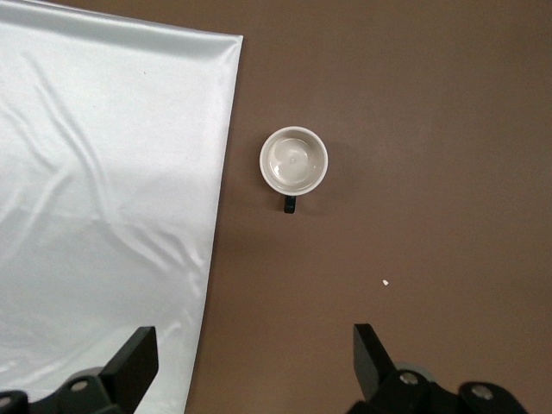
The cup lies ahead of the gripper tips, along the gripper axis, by 40 cm.
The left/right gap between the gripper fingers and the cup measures 4 cm right.
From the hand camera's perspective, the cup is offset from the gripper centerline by 10 cm up.
